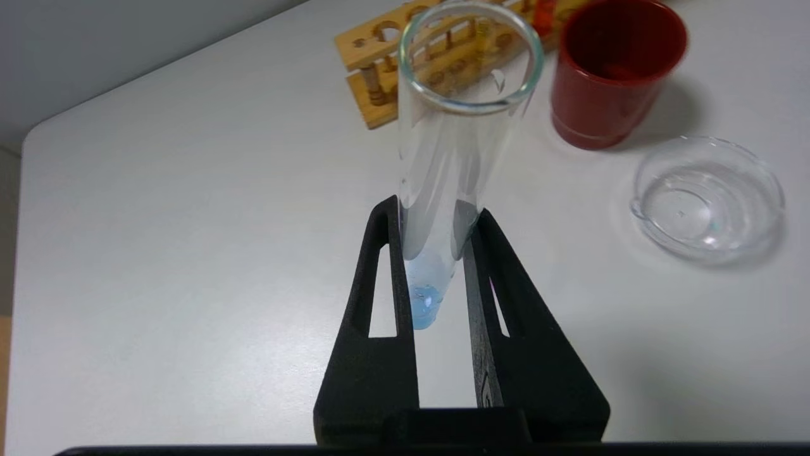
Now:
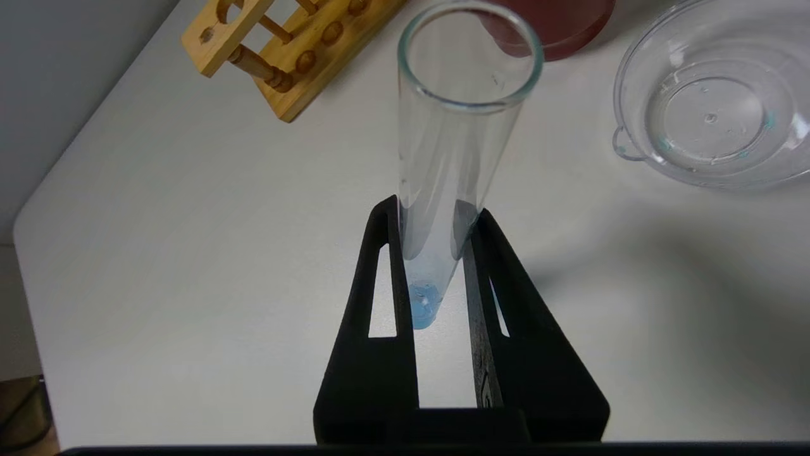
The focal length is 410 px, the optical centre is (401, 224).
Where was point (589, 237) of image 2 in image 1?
[592, 271]
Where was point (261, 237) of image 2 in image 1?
[318, 211]
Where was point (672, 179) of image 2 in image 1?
[652, 246]
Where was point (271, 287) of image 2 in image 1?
[317, 252]
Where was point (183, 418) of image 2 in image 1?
[183, 352]
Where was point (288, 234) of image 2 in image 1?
[345, 213]
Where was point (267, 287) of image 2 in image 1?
[312, 252]
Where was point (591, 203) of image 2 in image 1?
[597, 249]
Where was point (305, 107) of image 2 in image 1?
[387, 123]
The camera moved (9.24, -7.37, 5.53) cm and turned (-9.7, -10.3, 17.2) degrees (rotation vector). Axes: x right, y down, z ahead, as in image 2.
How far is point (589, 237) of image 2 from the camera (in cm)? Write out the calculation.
Same point in image 1: (592, 271)
Lens distortion: small
With the camera's turn undone = (592, 271) rotated by (9.7, 10.3, -17.2) degrees = (687, 126)
Disparity in y = 126 - 237 = -111 px
Pixels from centre = 126 - 224 = -98 px
Depth = (focal length * move down - pixels from centre * move ahead) / disparity = (410 * (-7.37) - (-98) * 5.53) / (-111) = (-3021.7 - (-541.94)) / (-111) = -2479.76 / (-111) = 22.3 cm
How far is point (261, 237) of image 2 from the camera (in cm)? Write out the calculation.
Same point in image 1: (318, 211)
Lens distortion: small
With the camera's turn undone = (318, 211) rotated by (9.7, 10.3, -17.2) degrees = (381, 157)
Disparity in x = 381 - 261 = 120 px
Pixels from centre = 381 - 401 = -20 px
Depth = (focal length * move right - pixels from centre * move ahead) / disparity = (410 * 9.24 - (-20) * 5.53) / 120 = (3788.4 - (-110.6)) / 120 = 3899 / 120 = 32.5 cm
